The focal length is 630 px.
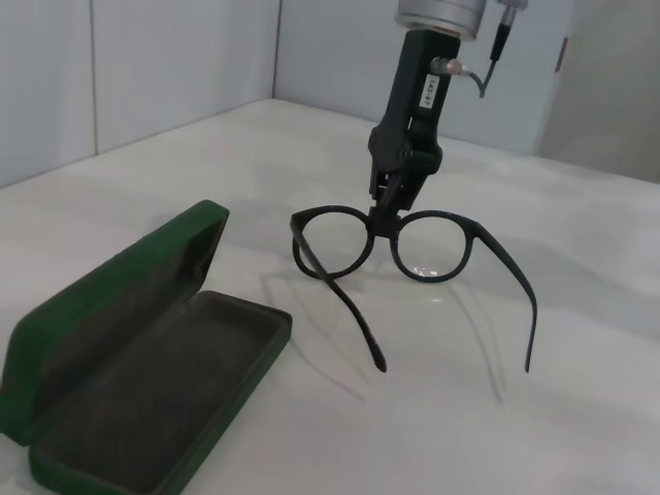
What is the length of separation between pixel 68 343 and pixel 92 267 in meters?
0.200

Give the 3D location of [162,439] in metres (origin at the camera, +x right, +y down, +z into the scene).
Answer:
(-0.075, 0.089, 0.295)

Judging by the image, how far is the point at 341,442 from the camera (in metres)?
0.319

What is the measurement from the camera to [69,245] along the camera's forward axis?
1.526 feet

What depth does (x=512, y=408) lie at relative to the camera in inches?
14.19

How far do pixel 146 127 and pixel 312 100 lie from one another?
31.6 centimetres

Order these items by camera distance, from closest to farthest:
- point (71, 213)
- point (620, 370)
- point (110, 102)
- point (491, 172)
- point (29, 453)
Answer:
1. point (29, 453)
2. point (620, 370)
3. point (71, 213)
4. point (110, 102)
5. point (491, 172)

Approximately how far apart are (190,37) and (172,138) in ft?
0.384

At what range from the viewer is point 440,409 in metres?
0.352

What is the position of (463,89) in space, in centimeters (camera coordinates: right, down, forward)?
(19.0, -21.9, 85.6)

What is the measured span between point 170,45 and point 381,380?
483 mm

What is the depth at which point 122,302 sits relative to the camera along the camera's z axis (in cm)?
28.1

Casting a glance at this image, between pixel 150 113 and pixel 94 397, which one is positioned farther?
pixel 150 113

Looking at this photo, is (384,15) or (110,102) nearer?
(110,102)

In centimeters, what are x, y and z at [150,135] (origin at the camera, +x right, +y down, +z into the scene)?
(-19.3, -12.8, 70.4)

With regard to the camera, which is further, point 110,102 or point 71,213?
point 110,102

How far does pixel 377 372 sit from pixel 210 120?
0.525 m

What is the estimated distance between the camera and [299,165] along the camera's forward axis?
0.695 meters

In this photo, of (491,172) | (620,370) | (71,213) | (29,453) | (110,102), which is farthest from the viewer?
(491,172)

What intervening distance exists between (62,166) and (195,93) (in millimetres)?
223

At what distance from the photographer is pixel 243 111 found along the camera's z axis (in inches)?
34.09

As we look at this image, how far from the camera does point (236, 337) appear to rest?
1.231 feet

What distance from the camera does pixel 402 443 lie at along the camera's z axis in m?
0.323
